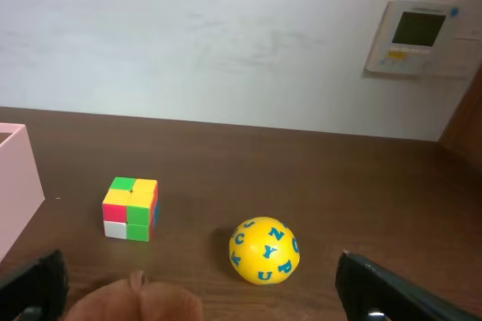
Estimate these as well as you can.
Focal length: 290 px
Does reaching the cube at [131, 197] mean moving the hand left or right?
left
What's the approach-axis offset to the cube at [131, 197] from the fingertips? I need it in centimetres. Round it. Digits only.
19
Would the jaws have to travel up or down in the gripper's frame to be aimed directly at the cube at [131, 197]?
down
